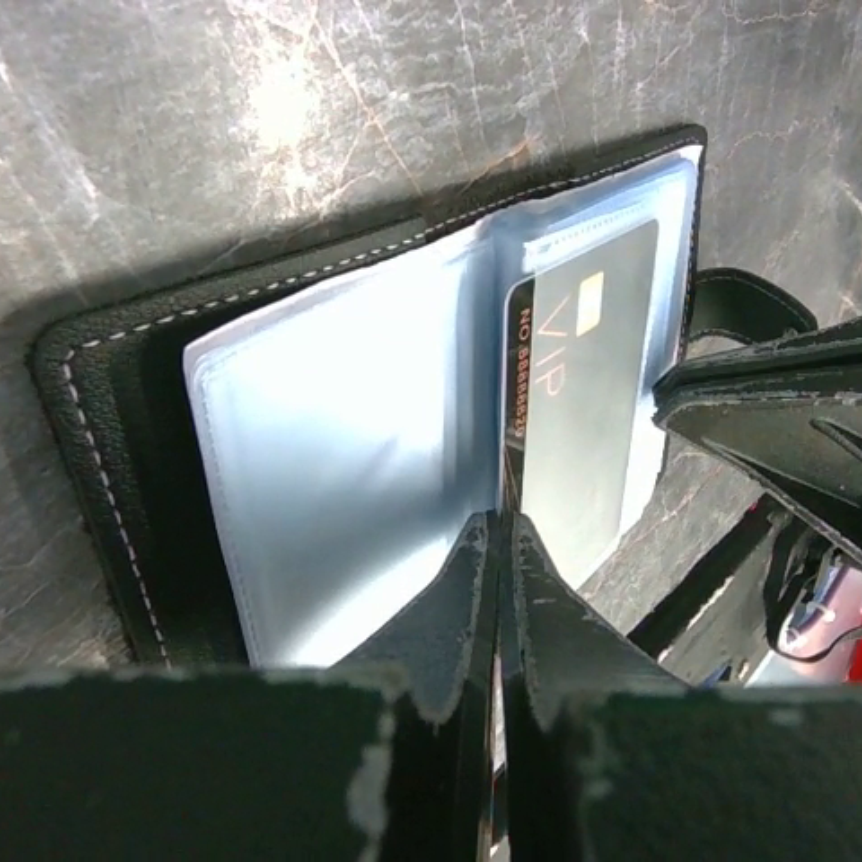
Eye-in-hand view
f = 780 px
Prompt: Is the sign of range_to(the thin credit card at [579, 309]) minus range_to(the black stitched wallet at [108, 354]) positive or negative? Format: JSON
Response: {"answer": "positive"}

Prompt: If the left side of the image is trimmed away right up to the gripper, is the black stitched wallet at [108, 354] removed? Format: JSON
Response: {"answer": "yes"}

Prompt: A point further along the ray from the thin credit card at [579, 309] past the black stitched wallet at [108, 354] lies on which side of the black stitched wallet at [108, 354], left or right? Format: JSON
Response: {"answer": "left"}

